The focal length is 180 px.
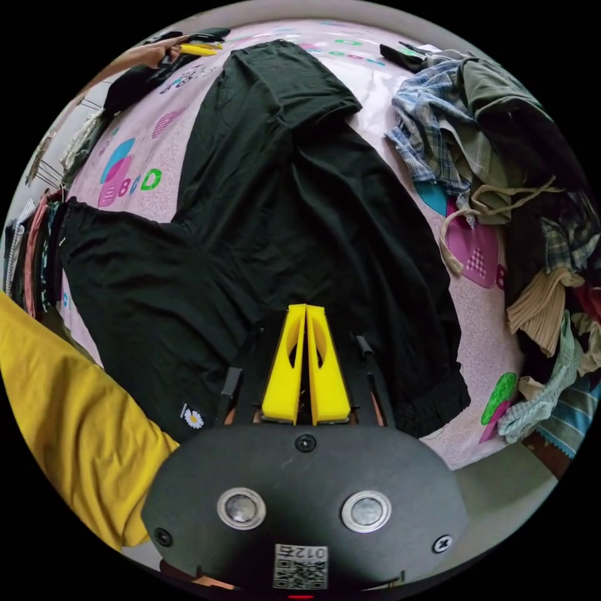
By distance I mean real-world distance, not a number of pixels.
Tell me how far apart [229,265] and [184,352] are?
0.099 metres

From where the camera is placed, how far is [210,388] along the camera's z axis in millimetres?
152

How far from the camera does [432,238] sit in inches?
5.22

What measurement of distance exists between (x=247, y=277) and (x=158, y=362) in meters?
0.150

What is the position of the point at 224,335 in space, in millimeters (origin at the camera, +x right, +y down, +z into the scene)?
(-67, 27, 147)

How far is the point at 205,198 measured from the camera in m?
0.141

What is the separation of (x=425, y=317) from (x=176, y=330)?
0.240 m

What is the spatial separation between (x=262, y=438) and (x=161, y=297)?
177mm

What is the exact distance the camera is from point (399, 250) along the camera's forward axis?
0.131 metres

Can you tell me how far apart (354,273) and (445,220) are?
12.1 cm

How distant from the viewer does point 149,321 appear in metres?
0.155

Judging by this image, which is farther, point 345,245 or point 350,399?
point 345,245

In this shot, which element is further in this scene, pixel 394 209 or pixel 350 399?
pixel 394 209

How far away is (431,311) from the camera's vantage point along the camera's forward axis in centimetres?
13.2

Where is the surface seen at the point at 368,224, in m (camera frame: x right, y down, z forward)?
(0.058, -0.068, 0.132)

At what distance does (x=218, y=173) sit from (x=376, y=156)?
0.157m

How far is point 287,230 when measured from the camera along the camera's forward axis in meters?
0.141

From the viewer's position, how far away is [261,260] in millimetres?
145

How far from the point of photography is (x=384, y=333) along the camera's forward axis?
0.141 metres

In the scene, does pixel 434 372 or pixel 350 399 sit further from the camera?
pixel 434 372

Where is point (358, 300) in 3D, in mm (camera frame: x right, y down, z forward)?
(49, -4, 141)
